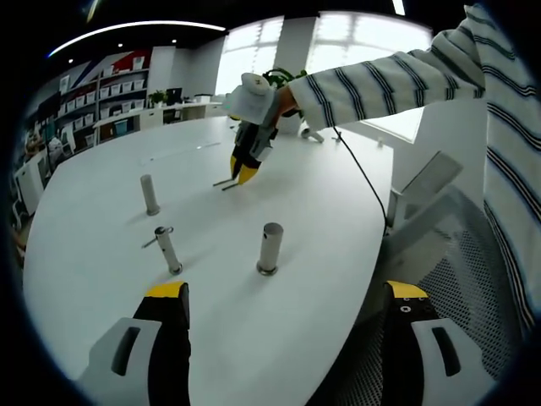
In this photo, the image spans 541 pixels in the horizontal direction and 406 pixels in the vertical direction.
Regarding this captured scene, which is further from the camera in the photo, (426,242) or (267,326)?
(426,242)

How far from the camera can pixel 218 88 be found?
333.0 centimetres

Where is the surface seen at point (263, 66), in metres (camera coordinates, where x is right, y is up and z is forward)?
(-0.346, 2.565, 2.510)

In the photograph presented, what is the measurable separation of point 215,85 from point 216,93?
25.9 centimetres

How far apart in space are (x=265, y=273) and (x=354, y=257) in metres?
0.134

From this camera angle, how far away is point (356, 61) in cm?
164.2

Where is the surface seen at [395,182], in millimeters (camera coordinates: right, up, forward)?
(1472, 324, 1987)

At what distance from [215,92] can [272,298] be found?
4582 mm

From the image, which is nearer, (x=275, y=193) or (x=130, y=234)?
(x=130, y=234)

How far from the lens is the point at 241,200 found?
0.317m

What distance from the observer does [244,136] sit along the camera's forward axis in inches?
11.85

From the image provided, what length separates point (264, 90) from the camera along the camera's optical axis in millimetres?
199

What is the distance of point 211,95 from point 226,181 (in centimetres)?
395.7

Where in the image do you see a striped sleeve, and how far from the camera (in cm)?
(380,77), 18.0 cm

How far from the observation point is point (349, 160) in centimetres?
68.3

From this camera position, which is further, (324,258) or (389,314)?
(324,258)

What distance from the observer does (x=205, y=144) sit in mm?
558

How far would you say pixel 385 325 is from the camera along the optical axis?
6.6 centimetres
